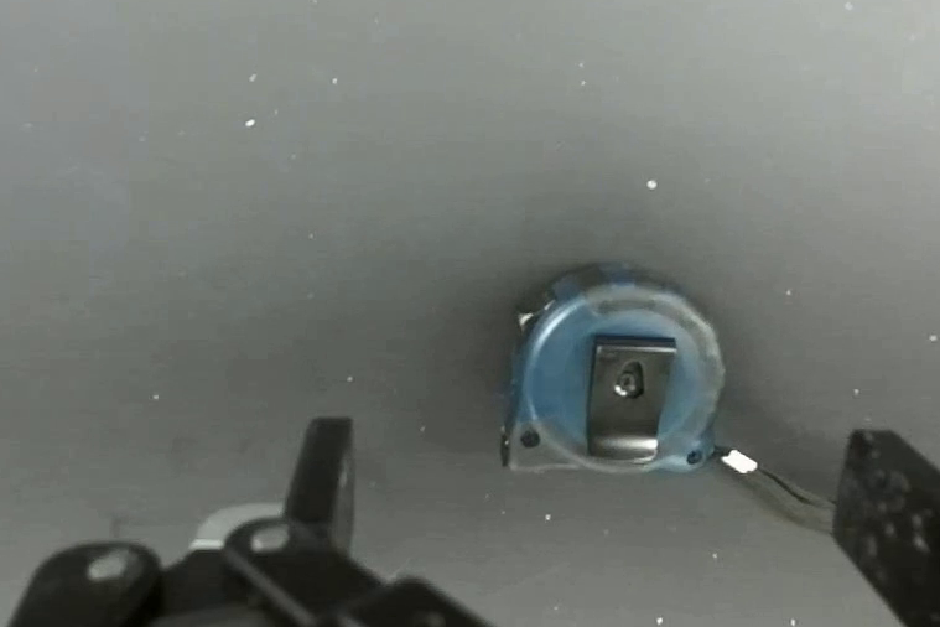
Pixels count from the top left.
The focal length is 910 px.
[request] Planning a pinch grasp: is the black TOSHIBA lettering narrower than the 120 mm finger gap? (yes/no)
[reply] I can't see the black TOSHIBA lettering here.
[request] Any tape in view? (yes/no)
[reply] yes
